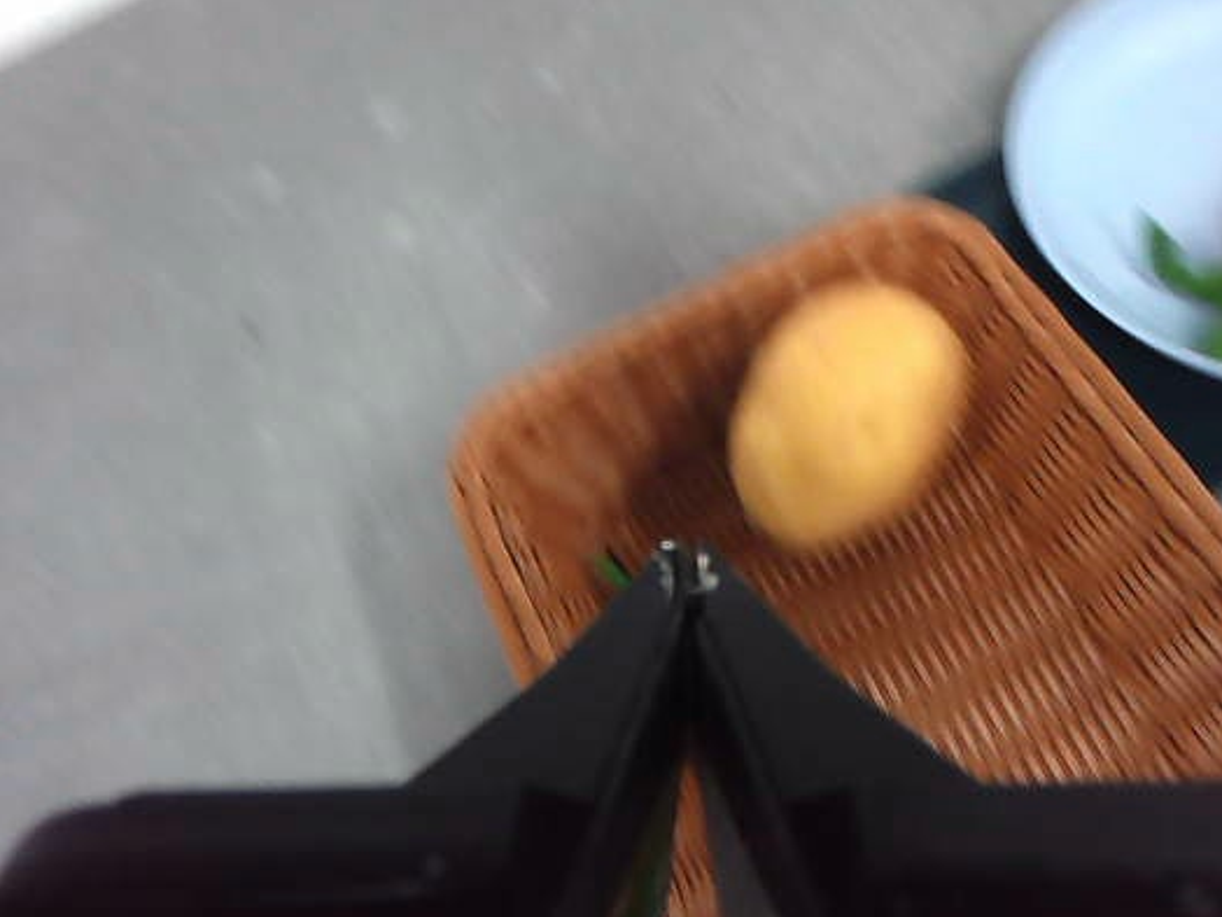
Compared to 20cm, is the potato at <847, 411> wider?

Nope

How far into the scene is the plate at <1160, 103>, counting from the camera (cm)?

Roughly 43.4cm

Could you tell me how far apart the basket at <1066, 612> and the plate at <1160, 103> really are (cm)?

Roughly 22.1cm

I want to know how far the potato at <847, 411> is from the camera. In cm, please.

Roughly 32.4cm

